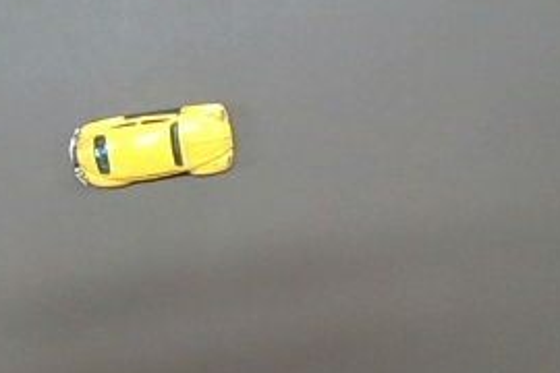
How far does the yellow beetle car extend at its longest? About 10.9 cm
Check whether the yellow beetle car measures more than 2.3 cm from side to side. Yes
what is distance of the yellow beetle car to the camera About 53.3 cm
